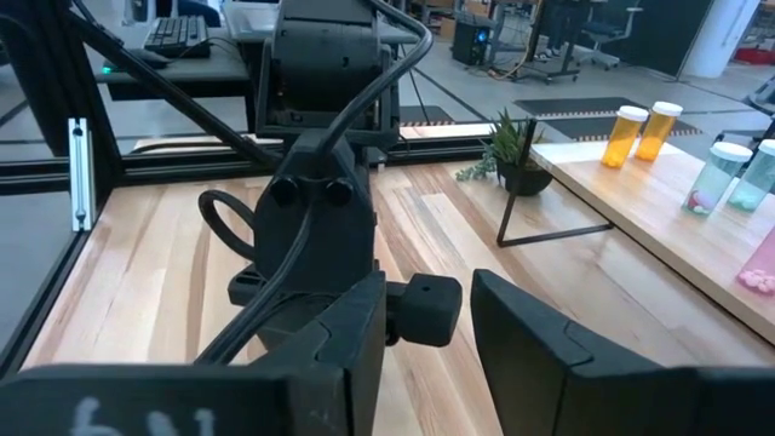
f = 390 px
Left of the end effector or right of it, where's the white cap at pixel <728, 150>?
Answer: Right.
Give the along-axis distance from the fingertip plane to the white cap at pixel <728, 150>.
Answer: Approximately 9.2 inches.
